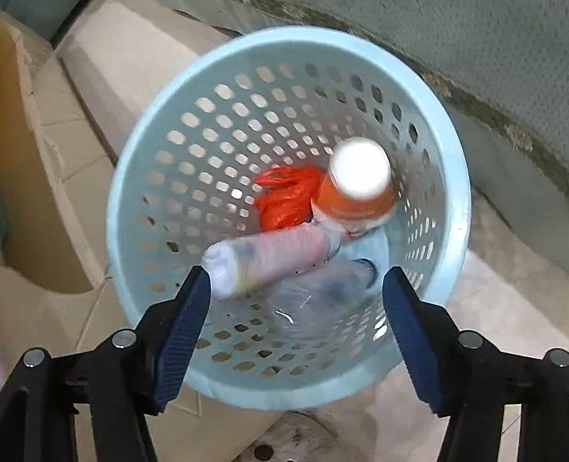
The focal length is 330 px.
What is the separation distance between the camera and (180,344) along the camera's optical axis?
0.089m

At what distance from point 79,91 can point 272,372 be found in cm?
91.3

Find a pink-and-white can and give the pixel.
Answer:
[268,256]

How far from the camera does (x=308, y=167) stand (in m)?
0.396

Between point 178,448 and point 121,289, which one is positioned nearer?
point 178,448

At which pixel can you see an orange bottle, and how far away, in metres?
[357,189], 0.280 metres

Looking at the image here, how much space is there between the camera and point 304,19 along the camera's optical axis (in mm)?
287

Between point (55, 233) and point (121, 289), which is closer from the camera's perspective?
point (121, 289)

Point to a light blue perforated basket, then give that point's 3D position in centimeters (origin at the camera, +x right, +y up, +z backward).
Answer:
(435, 146), at (8.8, 4.8, -17.5)

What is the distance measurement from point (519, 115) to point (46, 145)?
54.1 cm

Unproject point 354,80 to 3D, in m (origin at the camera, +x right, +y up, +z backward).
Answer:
(0.053, 0.113, -0.229)

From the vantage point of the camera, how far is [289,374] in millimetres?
205

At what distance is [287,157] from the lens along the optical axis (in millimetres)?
382

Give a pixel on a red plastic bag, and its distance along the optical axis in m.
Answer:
(284, 194), 0.392 m

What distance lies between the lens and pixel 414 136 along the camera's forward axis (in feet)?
0.708

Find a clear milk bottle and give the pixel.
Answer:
[327,291]

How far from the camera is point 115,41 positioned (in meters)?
0.727

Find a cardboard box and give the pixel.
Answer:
(26,178)

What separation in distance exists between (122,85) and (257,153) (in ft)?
1.772

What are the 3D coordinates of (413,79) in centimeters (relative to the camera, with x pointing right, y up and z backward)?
(8.1, 9.3, -18.1)

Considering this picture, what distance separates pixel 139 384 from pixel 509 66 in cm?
23.1

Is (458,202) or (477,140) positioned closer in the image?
(458,202)

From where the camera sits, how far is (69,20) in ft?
2.865
